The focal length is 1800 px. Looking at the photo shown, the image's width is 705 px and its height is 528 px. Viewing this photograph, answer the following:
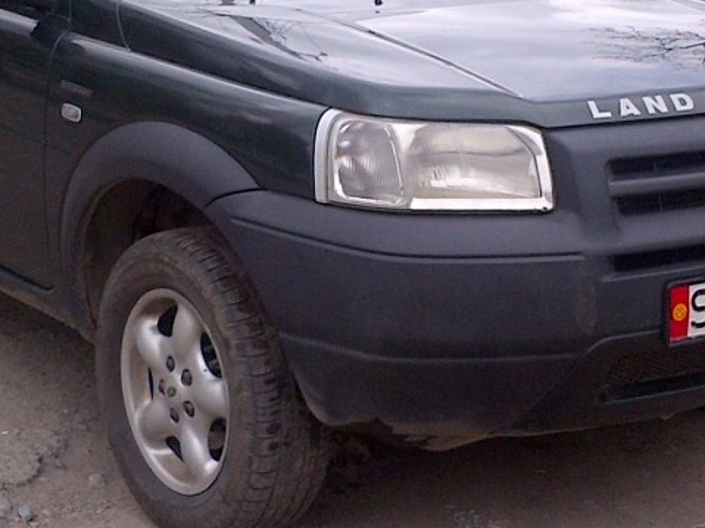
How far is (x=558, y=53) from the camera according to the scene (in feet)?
13.3

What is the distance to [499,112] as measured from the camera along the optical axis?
375 centimetres

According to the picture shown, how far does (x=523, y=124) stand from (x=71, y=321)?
1470 mm

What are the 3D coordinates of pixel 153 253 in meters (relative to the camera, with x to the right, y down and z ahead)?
(-0.46, -0.02, 4.14)

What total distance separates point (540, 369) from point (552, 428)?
0.21 metres

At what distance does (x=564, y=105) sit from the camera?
3786 mm

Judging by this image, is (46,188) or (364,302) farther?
(46,188)

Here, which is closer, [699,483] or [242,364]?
[242,364]

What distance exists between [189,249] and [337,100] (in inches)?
21.7

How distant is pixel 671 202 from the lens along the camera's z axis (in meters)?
3.85

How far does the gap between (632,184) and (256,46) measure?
88 cm

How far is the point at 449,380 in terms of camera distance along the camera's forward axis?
3739mm

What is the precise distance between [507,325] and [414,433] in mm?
370

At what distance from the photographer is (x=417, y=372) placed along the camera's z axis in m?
3.72

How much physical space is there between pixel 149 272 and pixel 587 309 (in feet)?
3.48

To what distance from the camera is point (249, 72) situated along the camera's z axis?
13.0 ft

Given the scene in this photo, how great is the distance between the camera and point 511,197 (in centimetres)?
374

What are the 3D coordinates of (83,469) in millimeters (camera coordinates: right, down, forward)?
(-700, 535, 4697)

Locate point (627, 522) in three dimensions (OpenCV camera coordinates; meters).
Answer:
(0.67, 0.63, 4.43)

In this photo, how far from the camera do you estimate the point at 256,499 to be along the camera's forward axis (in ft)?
13.2
